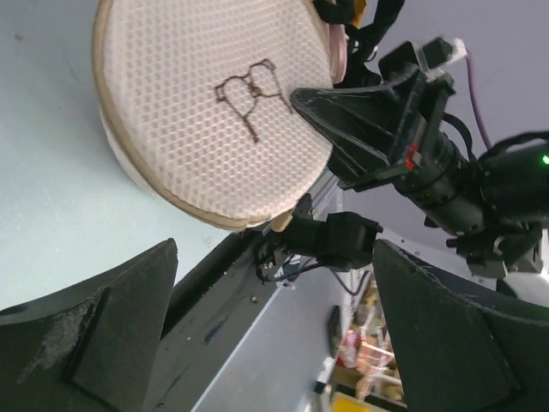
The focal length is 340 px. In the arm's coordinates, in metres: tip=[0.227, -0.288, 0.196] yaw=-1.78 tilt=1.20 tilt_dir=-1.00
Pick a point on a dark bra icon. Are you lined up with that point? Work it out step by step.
Dark bra icon: at (262, 83)
Where the gripper would land if it went straight down: (44, 213)
Gap right in the image ≈ 0.060 m
Gap up in the image ≈ 0.083 m
Image right, in the arm's axes = (cos(yaw), sin(yaw)) = (cos(-1.78), sin(-1.78)) = (-0.208, -0.978)
Image up, in the arm's axes = (-sin(yaw), cos(yaw)) = (0.978, -0.208)
Move = gap right × image right + gap up × image up = 0.060 × (-0.208, -0.978) + 0.083 × (0.978, -0.208) = (0.069, -0.076) m
Goal = tip + move = (0.227, -0.288) + (0.069, -0.076) = (0.296, -0.364) m
Length of the move = √(0.069² + (-0.076)²) = 0.103 m
Lined up (within 0.02 m)? 0.103 ≥ 0.02, so no
